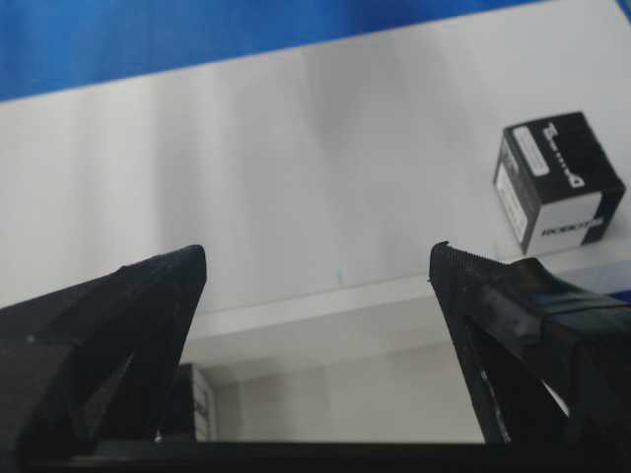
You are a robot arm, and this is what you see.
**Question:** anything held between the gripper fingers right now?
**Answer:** no, nothing

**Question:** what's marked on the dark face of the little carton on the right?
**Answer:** white lettering/logo

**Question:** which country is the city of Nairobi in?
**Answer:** Kenya

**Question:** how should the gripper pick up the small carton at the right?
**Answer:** grip opposite sides gently, don't crush it

**Question:** Which one is closer to the lens, the box seen at (195, 398) or the spot at (82, 386), in this image? Reply in plain English.
**Answer:** It looks like the spot at (82, 386) is nearer.

**Question:** Which one's further back, the spot at (574, 227) or the spot at (383, 60)? Reply in plain English.
**Answer:** It would be the spot at (383, 60).

